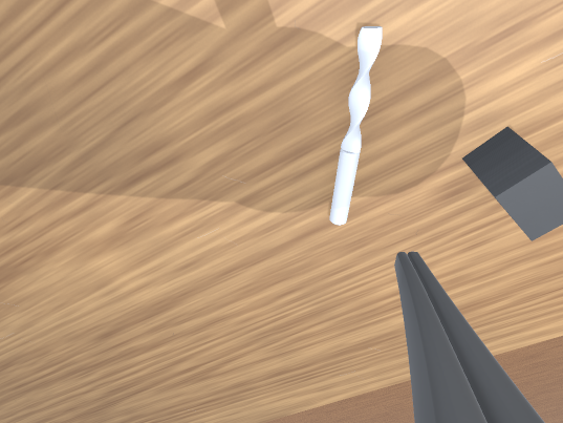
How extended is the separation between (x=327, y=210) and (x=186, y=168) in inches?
3.43

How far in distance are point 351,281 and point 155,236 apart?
0.14 metres

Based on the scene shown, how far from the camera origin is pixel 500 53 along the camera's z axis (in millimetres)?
164

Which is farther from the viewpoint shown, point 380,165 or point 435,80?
point 380,165

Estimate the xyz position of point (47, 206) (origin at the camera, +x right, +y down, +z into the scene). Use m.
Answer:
(-0.140, -0.003, 0.213)

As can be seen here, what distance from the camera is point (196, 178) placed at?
203mm

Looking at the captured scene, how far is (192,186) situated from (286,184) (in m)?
0.06

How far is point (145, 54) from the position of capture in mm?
161

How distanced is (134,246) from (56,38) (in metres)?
0.13

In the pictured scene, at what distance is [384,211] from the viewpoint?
220 mm

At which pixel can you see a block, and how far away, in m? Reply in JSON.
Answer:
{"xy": [523, 183], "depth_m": 0.164}

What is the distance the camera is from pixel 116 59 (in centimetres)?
16.2

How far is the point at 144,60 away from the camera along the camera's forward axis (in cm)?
16.3

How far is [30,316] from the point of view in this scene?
277mm

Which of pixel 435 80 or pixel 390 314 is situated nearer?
pixel 435 80

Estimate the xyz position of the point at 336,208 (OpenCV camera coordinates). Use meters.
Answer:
(0.031, -0.002, 0.206)

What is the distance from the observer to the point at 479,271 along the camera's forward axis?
0.26 metres

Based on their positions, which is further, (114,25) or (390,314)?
(390,314)
